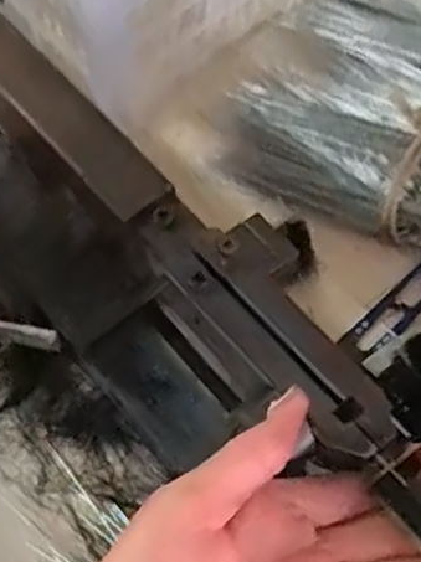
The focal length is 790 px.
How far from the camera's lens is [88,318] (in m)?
0.454

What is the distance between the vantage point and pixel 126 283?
45.3 centimetres

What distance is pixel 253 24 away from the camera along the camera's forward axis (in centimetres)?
60.7

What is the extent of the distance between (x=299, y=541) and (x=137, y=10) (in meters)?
0.353

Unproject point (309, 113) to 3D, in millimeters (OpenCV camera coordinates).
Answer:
(63, -105, 537)

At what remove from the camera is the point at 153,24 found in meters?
0.522

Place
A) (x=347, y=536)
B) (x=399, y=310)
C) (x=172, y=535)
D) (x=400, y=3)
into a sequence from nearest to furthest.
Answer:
1. (x=172, y=535)
2. (x=347, y=536)
3. (x=399, y=310)
4. (x=400, y=3)

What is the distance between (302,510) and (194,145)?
322 millimetres

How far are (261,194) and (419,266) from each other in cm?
11.1

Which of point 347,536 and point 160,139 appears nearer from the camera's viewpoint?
point 347,536

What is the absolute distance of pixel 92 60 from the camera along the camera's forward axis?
20.39 inches

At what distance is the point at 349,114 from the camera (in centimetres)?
53.6

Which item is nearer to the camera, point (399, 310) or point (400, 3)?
point (399, 310)

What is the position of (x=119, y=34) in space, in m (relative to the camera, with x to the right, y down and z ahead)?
(-0.057, -0.149, 0.514)

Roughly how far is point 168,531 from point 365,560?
0.276 ft

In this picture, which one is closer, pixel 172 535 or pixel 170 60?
pixel 172 535

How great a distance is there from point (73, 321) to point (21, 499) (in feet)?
0.358

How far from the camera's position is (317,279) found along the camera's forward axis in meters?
0.511

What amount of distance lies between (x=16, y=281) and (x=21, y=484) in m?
0.123

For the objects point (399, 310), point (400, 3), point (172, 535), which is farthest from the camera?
point (400, 3)

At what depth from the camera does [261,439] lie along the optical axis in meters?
0.269

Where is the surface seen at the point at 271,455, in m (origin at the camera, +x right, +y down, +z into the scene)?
(0.021, 0.060, 0.267)

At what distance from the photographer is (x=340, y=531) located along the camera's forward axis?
292mm
